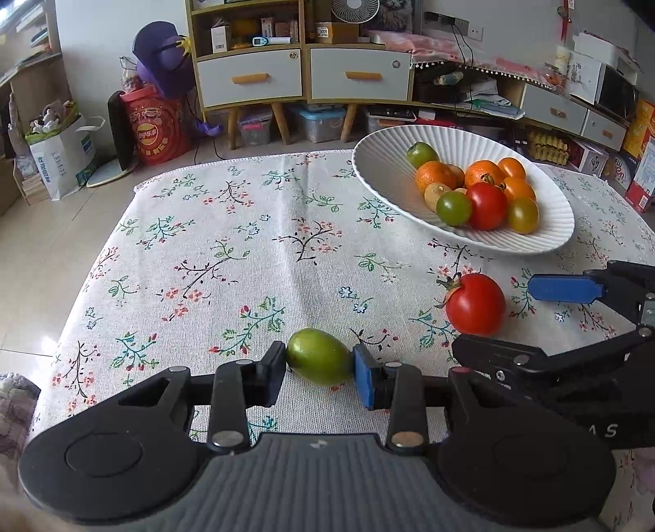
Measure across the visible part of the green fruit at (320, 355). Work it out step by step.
Physical size ~ 2.4 cm
Opposite edges: (308, 380), (331, 335)
Apparent size = sqrt((331 - 308)**2 + (380 - 335)**2) = 51 px
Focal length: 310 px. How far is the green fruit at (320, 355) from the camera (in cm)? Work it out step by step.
Distance = focal length * physical size / apparent size = 310 * 2.4 / 51 = 14.6 cm
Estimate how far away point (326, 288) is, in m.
0.196
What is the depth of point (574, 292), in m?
0.145
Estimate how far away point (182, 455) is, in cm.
5.1
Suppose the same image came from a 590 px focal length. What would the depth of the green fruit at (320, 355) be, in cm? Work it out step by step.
Distance = focal length * physical size / apparent size = 590 * 2.4 / 51 = 27.8 cm
